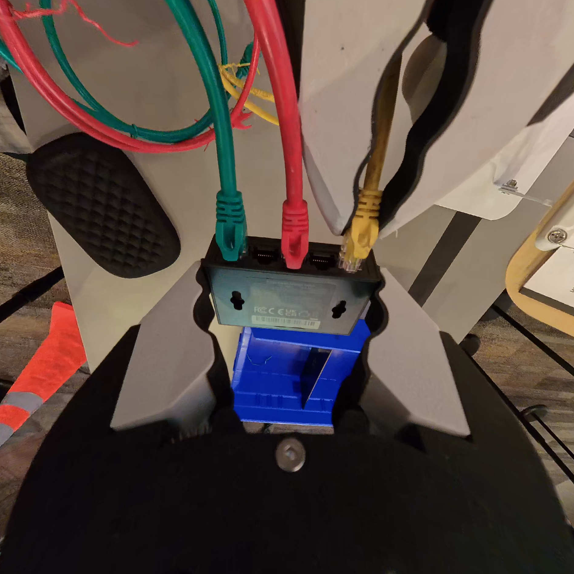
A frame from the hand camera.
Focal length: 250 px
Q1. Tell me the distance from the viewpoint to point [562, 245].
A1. 21.3cm

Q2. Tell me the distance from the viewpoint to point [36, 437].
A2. 190.1cm

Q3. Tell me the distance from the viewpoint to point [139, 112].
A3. 28.3cm

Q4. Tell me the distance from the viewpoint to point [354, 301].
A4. 12.7cm

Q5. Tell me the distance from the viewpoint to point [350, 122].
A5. 7.1cm

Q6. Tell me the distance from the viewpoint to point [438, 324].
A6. 50.4cm

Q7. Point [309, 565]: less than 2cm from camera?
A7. no

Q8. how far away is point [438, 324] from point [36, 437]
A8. 283.9cm

